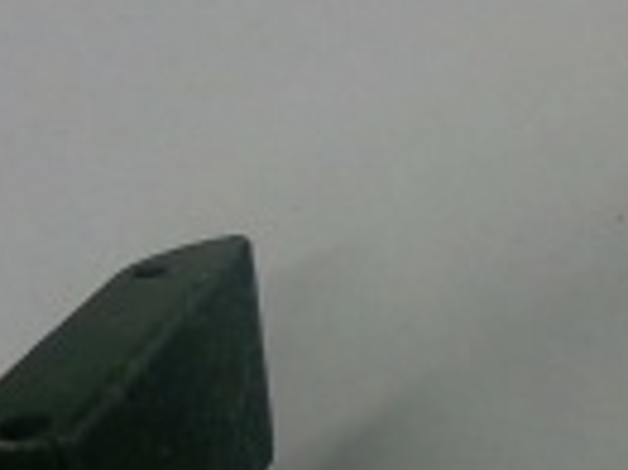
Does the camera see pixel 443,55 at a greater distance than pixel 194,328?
yes
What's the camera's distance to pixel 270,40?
140 millimetres
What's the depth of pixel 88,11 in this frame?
147 millimetres
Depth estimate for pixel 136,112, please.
137 millimetres
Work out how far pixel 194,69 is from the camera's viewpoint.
139 millimetres
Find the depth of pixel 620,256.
114 millimetres
